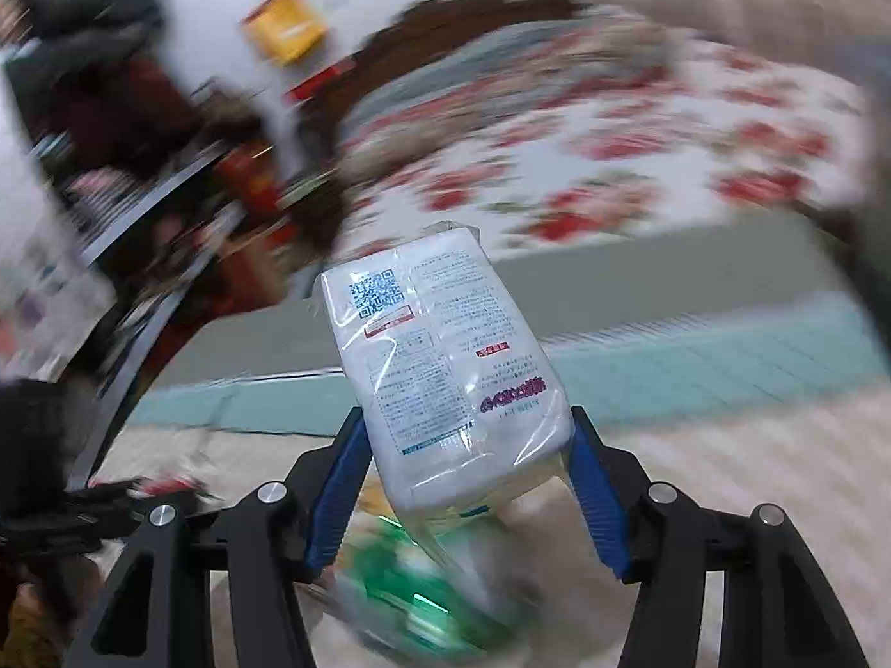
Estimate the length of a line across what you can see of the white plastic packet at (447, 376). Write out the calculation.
Real size: about 5.4 cm
Endpoints: (362, 405), (539, 345)
Size in pixels = sqrt((539 - 362)^2 + (405 - 345)^2) = 187 px
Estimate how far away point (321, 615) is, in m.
0.207
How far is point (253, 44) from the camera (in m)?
1.577
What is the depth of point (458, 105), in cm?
128.1
